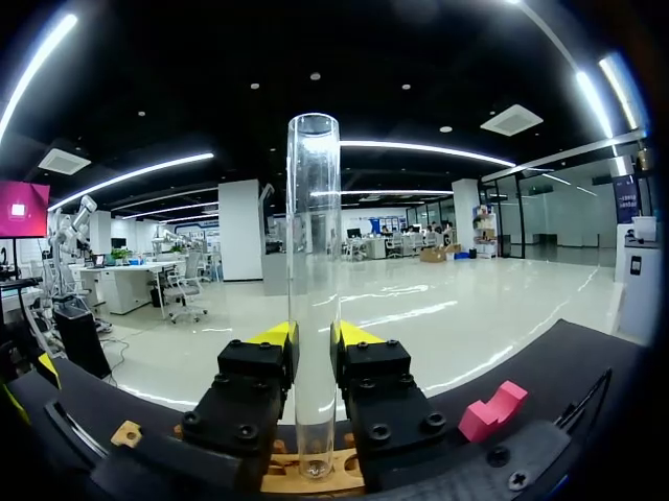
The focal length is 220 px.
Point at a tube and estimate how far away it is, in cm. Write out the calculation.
Position in the image: (312, 190)
Edges: (289, 296), (339, 296)
Size in pixels = 339 - 289 = 50 px
Physical size: about 2.2 cm
Depth = focal length * physical size / size in pixels = 220 * 2.2 / 50 = 9.7 cm
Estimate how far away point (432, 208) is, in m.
5.621
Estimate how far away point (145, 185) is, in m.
3.940
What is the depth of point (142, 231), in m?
4.891
